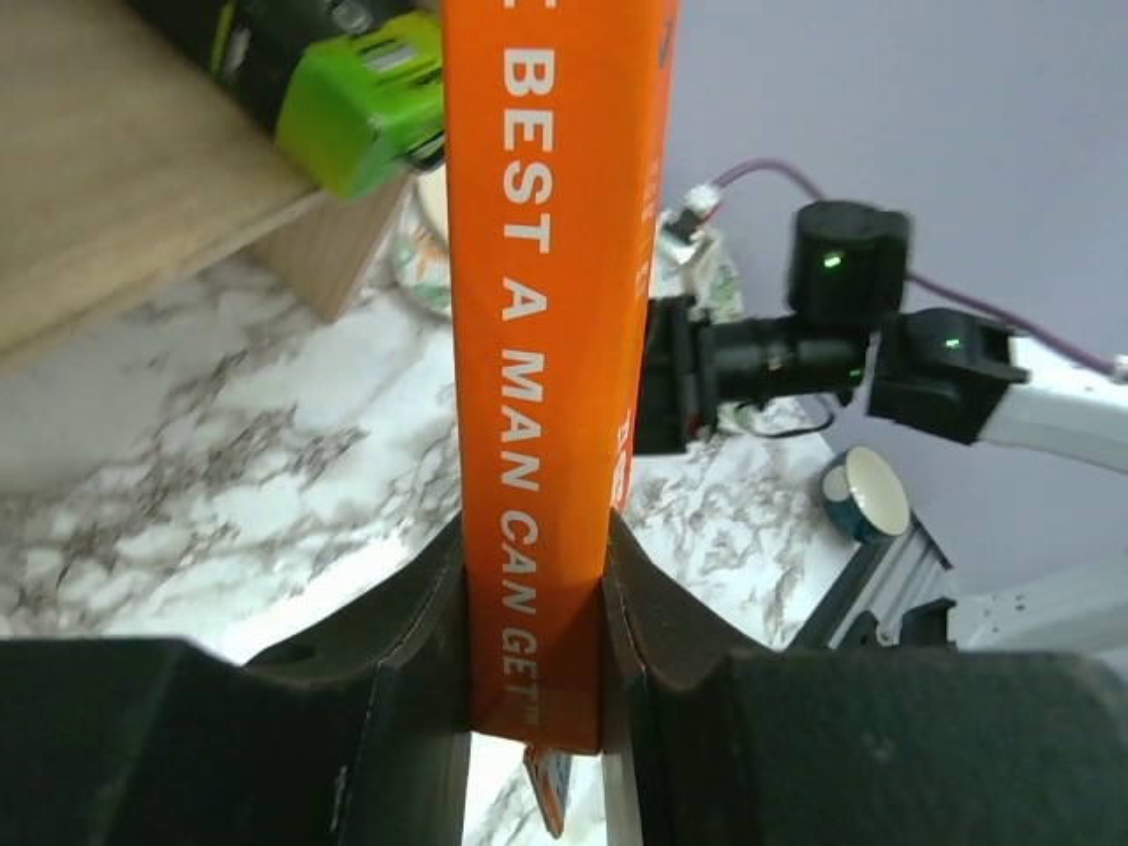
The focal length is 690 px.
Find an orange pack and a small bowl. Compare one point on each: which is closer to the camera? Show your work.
Orange pack: at (557, 87), depth ≈ 7.5 cm
Small bowl: at (864, 497), depth ≈ 77.7 cm
Depths: 7.5 < 77.7
Closer: orange pack
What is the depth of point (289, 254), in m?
0.533
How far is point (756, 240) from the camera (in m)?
0.919
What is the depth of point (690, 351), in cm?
43.9
